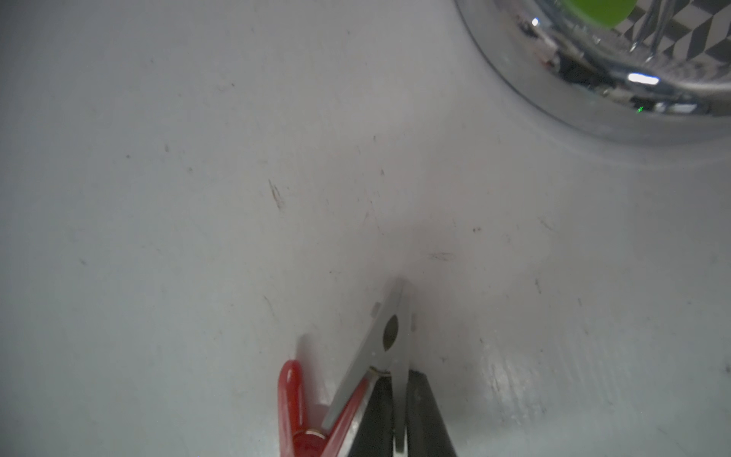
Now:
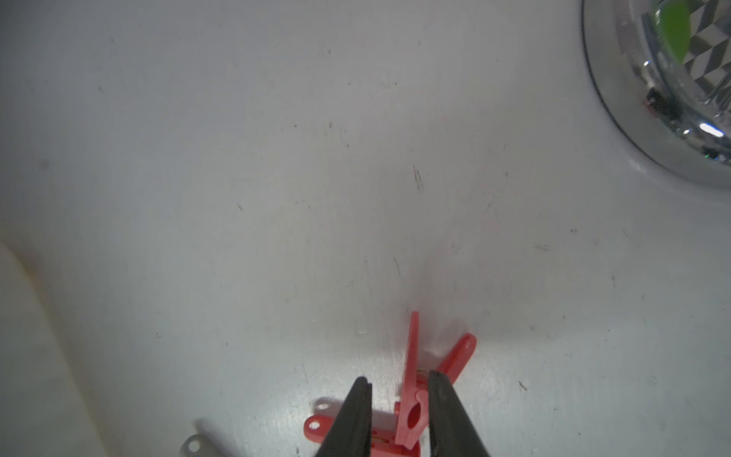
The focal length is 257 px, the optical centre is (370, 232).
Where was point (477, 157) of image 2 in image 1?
[348, 155]
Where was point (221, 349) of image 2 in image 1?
[91, 432]
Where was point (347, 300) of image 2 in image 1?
[222, 355]
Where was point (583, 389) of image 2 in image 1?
[529, 429]
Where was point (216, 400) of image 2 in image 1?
out of view
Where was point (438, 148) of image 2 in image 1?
[300, 152]
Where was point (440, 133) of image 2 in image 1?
[300, 133]
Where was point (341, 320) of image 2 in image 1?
[218, 379]
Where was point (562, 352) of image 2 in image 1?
[494, 385]
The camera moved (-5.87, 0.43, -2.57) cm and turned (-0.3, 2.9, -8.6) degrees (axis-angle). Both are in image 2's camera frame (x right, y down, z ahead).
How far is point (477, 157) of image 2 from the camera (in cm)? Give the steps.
Match in image 1: (348, 155)
Lens distortion: small
Corrected for the turn = (348, 155) rotated by (0.3, -2.9, 8.6) degrees = (347, 150)
Disparity in x = 347 − 477 = -130 px
Pixels from centre = 347 − 370 = -23 px
Depth = (focal length × move right − pixels from centre × move ahead) / disparity = (257 × (-5.87) − (-23) × (-2.57)) / (-130) = (-1508.59 − 59.11) / (-130) = -1567.7 / (-130) = 12.1 cm
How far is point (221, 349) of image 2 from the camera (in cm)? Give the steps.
Match in image 1: (91, 432)
Lens distortion: small, but non-square pixels can throw off triangulation
Depth ≈ 12.6 cm
